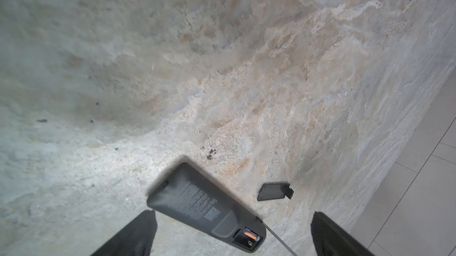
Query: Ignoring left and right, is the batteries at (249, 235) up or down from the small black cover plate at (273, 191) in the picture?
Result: down
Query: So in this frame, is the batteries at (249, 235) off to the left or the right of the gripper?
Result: right
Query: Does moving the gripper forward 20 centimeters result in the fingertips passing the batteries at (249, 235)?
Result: yep
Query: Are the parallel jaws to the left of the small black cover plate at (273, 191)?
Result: yep
